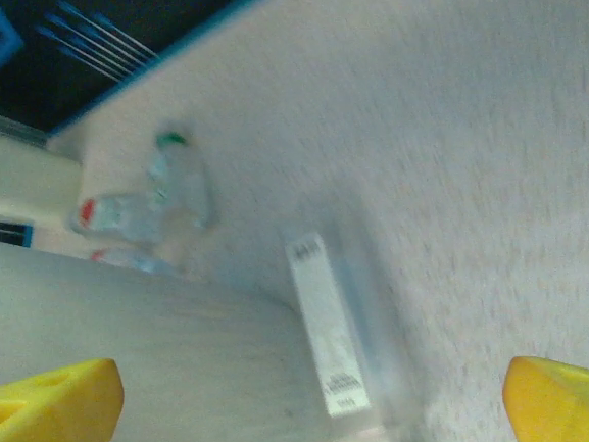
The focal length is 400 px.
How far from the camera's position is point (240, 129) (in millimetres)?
480

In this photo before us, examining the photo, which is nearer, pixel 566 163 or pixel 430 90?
pixel 566 163

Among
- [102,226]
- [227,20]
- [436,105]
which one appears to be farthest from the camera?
[227,20]

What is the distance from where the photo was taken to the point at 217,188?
48.2cm

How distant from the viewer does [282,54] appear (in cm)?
46.3

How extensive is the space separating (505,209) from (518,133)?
2.27 inches

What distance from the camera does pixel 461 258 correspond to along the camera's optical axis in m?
0.292

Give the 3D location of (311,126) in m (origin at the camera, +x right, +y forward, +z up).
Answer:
(0.018, 0.411, 0.097)

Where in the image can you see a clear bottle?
(330,339)

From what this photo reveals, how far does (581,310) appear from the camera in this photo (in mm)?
240

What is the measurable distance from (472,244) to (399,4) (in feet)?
0.789

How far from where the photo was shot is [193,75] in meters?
0.570

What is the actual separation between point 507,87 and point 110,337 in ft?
1.030

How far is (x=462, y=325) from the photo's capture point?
28.1cm

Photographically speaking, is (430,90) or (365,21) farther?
(365,21)

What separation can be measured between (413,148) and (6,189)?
0.615 metres

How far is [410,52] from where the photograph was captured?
1.175 feet

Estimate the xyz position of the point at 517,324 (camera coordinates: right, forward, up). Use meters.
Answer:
(0.149, 0.260, -0.069)
